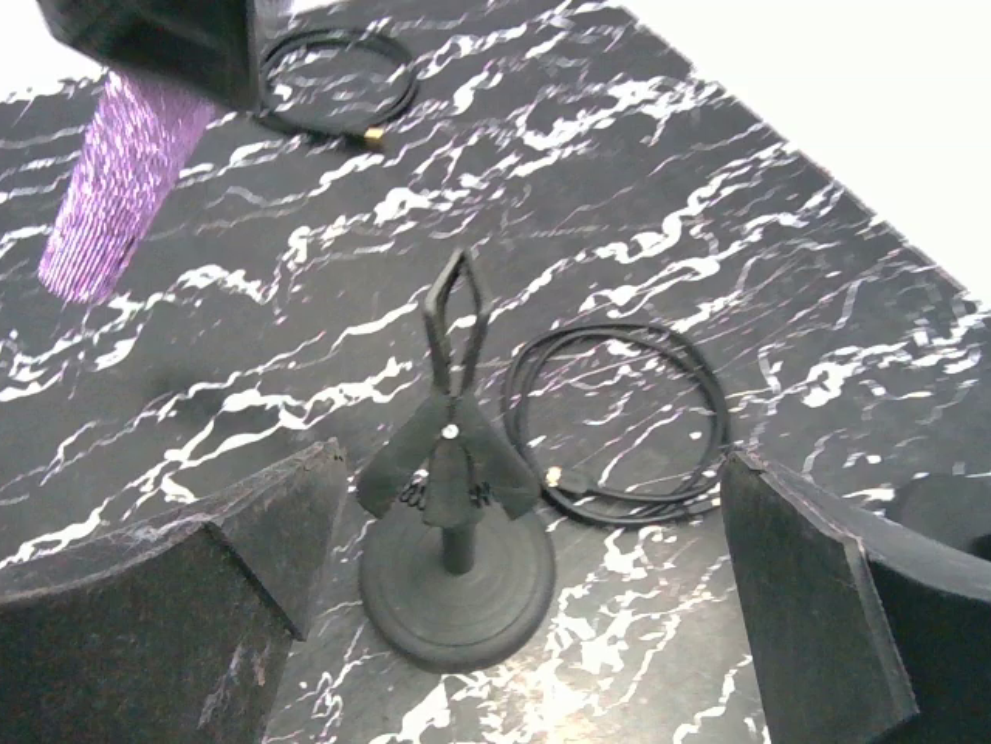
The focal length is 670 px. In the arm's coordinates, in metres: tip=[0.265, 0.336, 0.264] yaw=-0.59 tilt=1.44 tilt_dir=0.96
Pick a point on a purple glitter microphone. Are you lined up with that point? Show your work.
Purple glitter microphone: at (154, 117)
Going straight down, the gripper lands at: (498, 660)
Gap right in the image ≈ -0.180 m
Gap up in the image ≈ 0.221 m
Image right, in the arm's axes = (cos(yaw), sin(yaw)) = (cos(-0.59), sin(-0.59)) = (0.831, -0.556)
Image up, in the arm's axes = (-sin(yaw), cos(yaw)) = (0.556, 0.831)
Move = gap right * image right + gap up * image up = -0.180 * (0.831, -0.556) + 0.221 * (0.556, 0.831) = (-0.027, 0.284) m
Target = tip + move = (0.265, 0.336) + (-0.027, 0.284) = (0.238, 0.620) m
Distance to move = sqrt((-0.027)^2 + 0.284^2) = 0.285 m
Lined up (within 0.02 m)? 0.285 >= 0.02, so no
